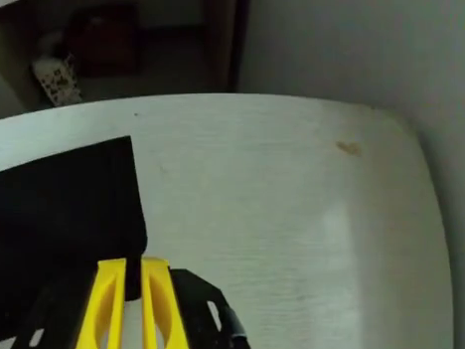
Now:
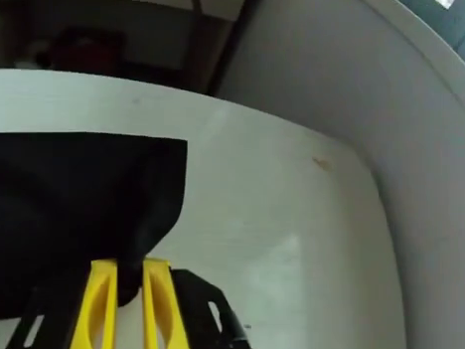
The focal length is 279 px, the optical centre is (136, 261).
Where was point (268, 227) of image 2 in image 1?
[270, 260]
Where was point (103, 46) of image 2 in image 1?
[115, 22]
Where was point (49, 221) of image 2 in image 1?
[38, 293]
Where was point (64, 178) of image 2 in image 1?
[45, 245]
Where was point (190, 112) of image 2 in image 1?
[172, 125]
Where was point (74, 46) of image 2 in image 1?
[85, 30]
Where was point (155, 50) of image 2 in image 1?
[171, 11]
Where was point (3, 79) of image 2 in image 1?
out of view
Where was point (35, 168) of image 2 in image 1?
[19, 239]
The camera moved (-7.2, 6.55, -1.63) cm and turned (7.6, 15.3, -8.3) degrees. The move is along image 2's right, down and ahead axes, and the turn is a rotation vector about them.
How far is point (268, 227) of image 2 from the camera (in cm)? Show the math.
Same point in image 1: (270, 260)
Lens distortion: too large to triangulate
Estimated depth ≈ 22.4 cm
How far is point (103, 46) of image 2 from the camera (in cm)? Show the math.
Same point in image 1: (115, 22)
Lens distortion: too large to triangulate
Estimated depth ≈ 115.0 cm
